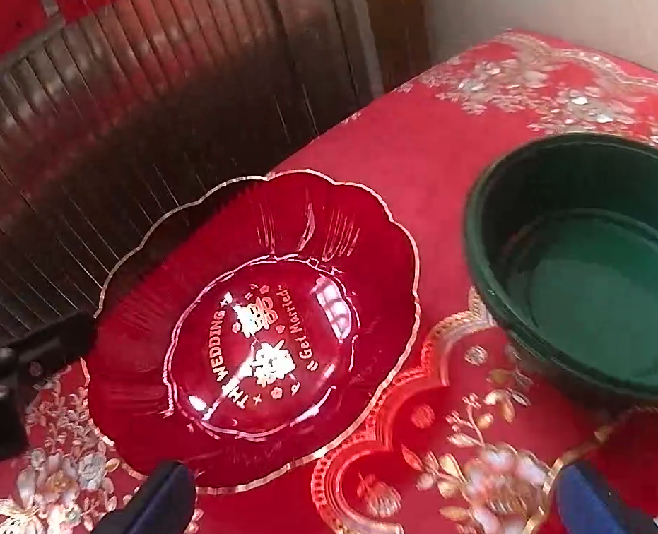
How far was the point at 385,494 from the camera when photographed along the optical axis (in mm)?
180

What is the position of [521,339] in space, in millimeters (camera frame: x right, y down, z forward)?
(76, 27, 157)

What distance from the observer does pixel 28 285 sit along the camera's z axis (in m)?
0.43

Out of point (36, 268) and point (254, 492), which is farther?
point (36, 268)

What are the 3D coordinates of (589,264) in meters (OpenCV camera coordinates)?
(0.157, -0.006, 0.230)

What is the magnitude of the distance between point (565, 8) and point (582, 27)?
3.1 cm

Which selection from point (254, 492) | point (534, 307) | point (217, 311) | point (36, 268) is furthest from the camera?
point (36, 268)

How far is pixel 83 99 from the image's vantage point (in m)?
0.40

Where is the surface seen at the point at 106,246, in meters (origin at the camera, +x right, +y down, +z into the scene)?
(-0.279, -0.035, 0.496)

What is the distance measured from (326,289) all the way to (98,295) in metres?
0.39

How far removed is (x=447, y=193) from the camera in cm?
29.8

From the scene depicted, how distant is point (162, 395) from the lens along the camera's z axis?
238mm

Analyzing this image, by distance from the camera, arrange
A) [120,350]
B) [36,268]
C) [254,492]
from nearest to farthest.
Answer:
[254,492] → [120,350] → [36,268]

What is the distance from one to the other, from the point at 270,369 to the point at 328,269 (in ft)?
0.23

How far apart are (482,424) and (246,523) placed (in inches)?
5.03

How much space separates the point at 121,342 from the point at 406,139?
26.7cm

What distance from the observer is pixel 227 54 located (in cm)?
49.3

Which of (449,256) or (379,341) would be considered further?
(449,256)

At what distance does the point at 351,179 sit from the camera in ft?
1.09

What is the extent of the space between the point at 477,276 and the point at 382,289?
0.224ft

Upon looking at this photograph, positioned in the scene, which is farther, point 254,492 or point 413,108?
point 413,108

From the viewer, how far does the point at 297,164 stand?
1.187 feet

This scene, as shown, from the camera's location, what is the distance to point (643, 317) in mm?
198
